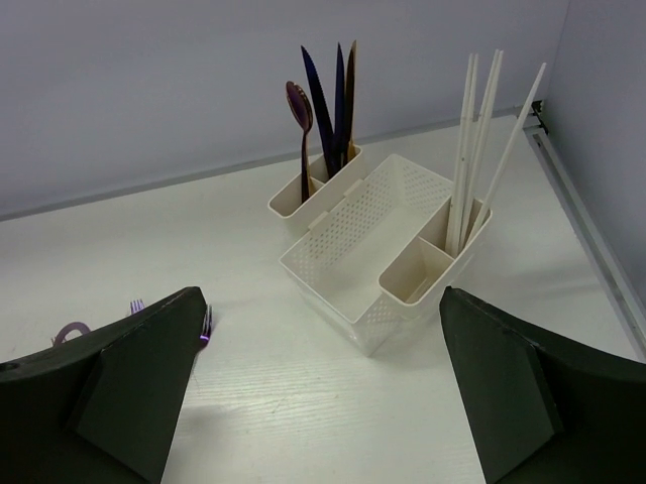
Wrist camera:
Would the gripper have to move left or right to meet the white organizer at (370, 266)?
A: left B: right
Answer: B
